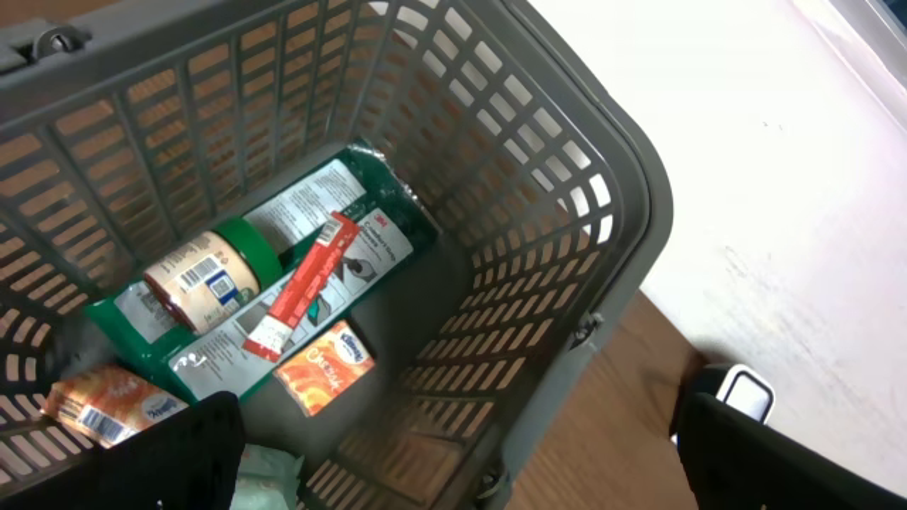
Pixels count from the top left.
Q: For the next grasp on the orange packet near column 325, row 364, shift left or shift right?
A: left
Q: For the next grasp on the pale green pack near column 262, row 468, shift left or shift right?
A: left
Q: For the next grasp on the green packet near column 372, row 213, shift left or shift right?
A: left
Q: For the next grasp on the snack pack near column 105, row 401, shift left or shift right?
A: left
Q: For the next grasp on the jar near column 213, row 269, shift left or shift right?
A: left
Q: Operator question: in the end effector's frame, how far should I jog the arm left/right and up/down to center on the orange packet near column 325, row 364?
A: 4.6 inches left, then 7.7 inches down
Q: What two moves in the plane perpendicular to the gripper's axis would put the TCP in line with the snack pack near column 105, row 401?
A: 9.7 inches left, then 6.4 inches down
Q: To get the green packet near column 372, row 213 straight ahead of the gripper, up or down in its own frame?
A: down
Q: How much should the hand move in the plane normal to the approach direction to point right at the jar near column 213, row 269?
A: 7.4 inches left, then 3.7 inches down
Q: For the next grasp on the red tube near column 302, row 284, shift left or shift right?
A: left
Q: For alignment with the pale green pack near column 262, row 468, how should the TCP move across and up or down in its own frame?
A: 6.0 inches left, then 9.4 inches down
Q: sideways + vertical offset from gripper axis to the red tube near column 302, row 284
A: 5.7 inches left, then 5.6 inches down
